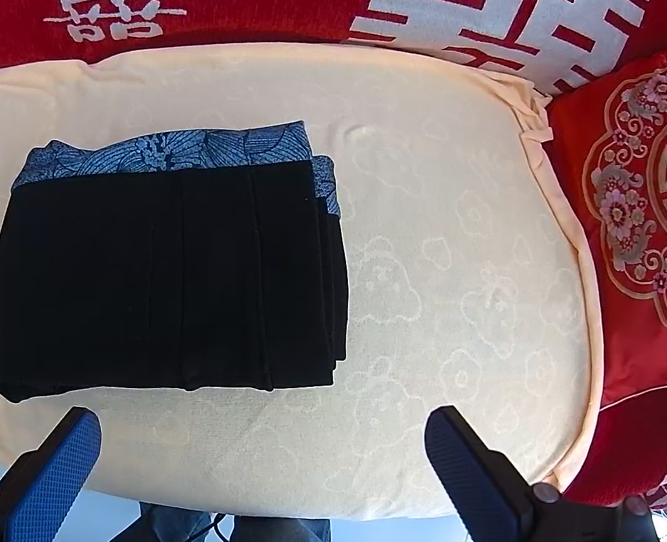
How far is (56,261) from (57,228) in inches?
1.05

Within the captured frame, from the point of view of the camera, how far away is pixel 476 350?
35.3 cm

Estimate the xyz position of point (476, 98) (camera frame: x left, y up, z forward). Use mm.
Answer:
(-185, 213, 427)

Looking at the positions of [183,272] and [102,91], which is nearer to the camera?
[183,272]

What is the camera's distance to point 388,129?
39.0 centimetres

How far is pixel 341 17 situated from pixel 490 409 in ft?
1.41

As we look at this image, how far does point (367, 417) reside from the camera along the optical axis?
1.065ft

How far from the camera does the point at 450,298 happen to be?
0.36 m

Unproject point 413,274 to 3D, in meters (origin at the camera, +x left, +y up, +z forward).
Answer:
(-0.075, -0.002, 0.355)

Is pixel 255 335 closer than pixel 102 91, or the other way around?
pixel 255 335

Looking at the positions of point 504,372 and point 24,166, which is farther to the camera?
point 504,372

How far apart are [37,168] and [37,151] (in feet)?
0.07

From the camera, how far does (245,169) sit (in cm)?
27.1

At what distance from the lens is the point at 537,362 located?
1.190ft

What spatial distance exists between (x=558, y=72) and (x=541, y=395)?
1.305 feet

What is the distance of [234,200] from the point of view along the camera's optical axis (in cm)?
26.7

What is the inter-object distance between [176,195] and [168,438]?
0.21 m

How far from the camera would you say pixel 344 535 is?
785 mm

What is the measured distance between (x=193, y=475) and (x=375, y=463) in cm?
16.6

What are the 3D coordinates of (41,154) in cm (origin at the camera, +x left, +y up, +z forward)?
(24.1, 10.7, 25.0)

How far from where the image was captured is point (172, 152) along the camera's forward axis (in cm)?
27.5
